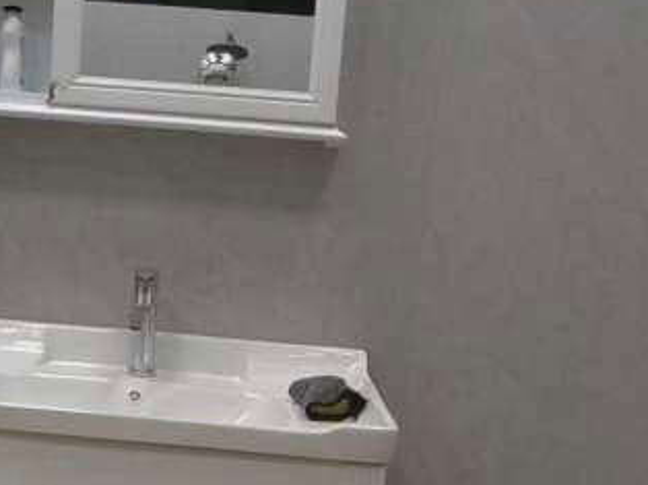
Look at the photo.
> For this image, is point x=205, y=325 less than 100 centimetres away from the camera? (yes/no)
no
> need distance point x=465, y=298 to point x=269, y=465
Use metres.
0.595 metres
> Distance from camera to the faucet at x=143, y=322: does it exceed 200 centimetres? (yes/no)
no
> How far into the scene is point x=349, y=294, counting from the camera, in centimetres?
146.7 centimetres
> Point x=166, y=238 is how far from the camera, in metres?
1.446 metres
